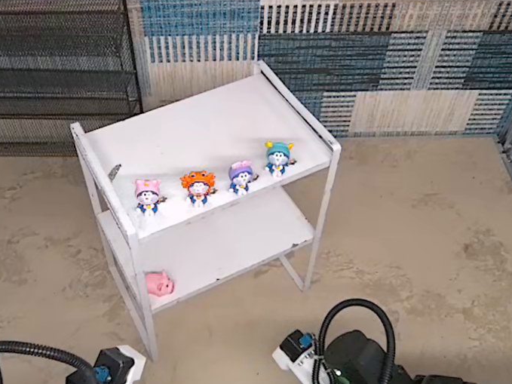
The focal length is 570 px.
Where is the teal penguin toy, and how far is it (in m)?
(278, 155), 0.701 m
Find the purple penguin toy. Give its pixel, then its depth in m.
(240, 173), 0.681 m
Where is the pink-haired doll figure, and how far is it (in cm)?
(147, 197), 66.4 cm
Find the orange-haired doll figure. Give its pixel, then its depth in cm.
(198, 185), 67.1 cm
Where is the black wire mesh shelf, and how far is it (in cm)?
(15, 68), 111.9 cm
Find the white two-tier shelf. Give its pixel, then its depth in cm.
(201, 186), 67.2 cm
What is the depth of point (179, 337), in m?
0.95
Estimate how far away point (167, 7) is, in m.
1.03
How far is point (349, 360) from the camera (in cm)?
66.9
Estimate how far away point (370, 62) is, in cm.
113.5
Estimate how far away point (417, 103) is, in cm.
121.4
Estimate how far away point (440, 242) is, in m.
1.07
